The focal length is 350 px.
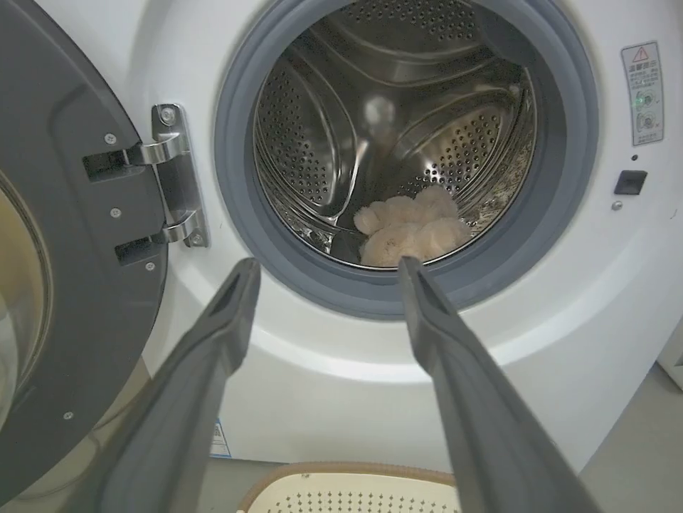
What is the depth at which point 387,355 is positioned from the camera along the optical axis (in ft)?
1.408

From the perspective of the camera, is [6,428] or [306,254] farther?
[306,254]

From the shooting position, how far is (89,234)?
0.869ft

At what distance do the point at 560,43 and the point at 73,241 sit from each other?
0.400m

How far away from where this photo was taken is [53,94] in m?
0.218

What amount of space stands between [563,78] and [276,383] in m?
0.432

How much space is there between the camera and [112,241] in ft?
0.910

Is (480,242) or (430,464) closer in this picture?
(480,242)

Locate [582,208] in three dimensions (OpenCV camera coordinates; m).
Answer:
(0.225, -0.045, 0.322)

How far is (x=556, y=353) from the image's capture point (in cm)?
38.4

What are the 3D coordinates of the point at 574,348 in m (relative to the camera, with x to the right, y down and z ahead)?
(0.253, 0.101, 0.379)

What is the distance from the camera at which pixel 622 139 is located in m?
0.287

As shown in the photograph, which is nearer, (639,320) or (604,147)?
(604,147)

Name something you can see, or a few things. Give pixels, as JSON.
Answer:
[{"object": "plush toy", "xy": [411, 227]}]

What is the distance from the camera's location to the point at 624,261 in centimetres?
33.7

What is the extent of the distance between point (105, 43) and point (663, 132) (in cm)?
45.9

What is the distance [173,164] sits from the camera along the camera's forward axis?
1.036 feet

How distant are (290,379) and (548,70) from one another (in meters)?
0.412
